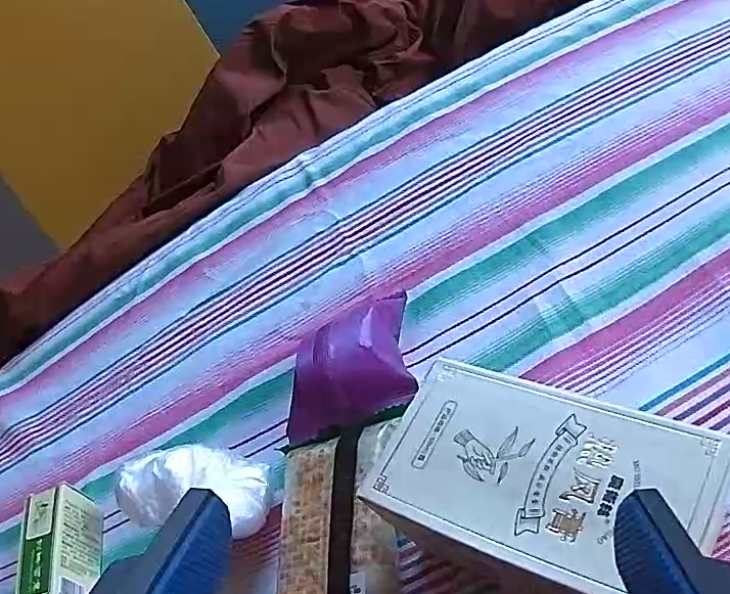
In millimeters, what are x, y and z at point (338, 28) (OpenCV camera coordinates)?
(-27, -243, 533)

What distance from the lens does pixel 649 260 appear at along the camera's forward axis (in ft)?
0.788

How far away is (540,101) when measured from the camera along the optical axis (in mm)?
333

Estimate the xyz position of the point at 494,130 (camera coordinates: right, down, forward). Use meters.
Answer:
(0.070, -0.093, 0.334)

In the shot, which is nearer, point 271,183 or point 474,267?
point 474,267

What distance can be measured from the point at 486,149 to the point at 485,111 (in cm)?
3.5

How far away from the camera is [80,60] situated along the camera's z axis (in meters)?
0.785

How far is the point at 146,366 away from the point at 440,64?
0.374 m

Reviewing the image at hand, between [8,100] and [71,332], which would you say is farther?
[8,100]

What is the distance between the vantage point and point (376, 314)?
25.8 centimetres

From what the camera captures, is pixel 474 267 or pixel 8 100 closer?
pixel 474 267

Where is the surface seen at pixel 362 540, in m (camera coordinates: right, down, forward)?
(-0.002, 0.080, 0.195)

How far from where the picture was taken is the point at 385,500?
174 millimetres

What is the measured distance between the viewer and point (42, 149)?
0.837 metres

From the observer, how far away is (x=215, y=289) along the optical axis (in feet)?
1.173

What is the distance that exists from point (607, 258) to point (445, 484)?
5.26 inches

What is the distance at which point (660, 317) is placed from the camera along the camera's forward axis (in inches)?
8.73

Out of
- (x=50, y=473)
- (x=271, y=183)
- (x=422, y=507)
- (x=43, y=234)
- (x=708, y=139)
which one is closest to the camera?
(x=422, y=507)

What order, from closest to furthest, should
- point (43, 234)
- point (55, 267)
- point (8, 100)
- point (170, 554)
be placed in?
point (170, 554)
point (55, 267)
point (8, 100)
point (43, 234)

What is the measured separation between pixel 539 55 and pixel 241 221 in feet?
0.701

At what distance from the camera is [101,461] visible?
315mm

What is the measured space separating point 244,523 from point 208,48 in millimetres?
749

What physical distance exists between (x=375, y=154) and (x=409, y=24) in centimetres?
25.3
